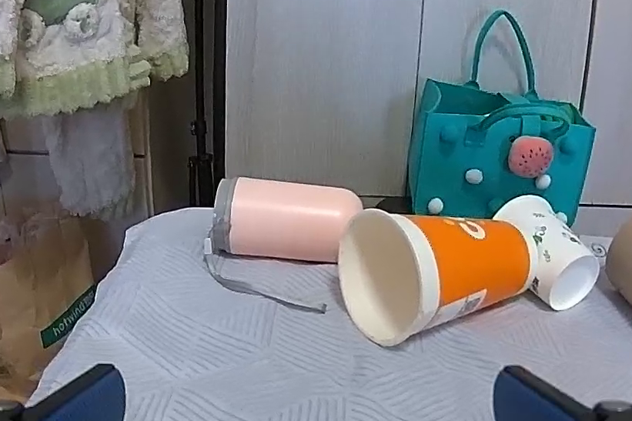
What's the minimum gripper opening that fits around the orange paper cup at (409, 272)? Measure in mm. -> 74 millimeters
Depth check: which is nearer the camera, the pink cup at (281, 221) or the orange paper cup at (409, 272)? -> The orange paper cup
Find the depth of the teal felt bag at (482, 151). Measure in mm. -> 883 millimeters
